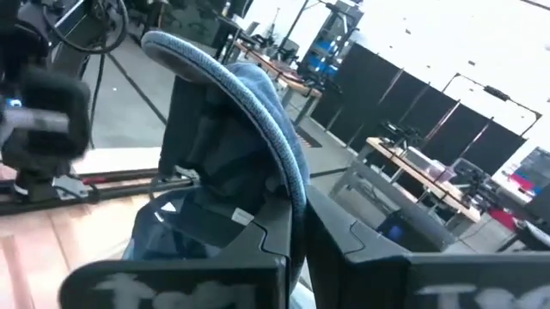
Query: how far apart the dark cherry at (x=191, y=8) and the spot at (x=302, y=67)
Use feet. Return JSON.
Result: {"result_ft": null}
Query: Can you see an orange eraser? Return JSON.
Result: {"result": false}
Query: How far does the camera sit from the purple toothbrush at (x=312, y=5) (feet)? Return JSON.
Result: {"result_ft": null}
